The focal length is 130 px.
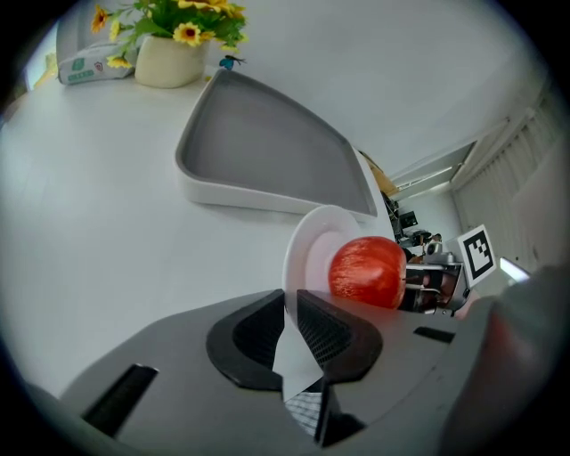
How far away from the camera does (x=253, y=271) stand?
12.1 centimetres

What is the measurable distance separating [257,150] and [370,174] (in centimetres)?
58.0

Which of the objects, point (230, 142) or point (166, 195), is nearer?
point (166, 195)

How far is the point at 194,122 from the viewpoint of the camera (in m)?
0.098

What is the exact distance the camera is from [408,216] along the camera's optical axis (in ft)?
12.048

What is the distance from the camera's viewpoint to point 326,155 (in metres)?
0.270

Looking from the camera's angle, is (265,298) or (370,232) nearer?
(265,298)

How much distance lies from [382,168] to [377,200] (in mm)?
953

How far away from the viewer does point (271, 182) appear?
0.523 feet

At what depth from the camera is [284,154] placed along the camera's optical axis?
0.187 metres

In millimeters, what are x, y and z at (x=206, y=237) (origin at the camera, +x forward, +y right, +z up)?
(106, -70, -9)

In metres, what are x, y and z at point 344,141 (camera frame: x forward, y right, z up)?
(0.360, 0.177, 0.267)

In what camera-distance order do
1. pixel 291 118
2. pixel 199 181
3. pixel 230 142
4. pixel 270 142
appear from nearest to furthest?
pixel 199 181, pixel 230 142, pixel 270 142, pixel 291 118

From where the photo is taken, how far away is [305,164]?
8.42 inches

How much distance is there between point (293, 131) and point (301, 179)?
10.9 centimetres

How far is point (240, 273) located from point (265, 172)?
0.390 feet

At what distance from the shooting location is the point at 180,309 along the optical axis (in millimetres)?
76
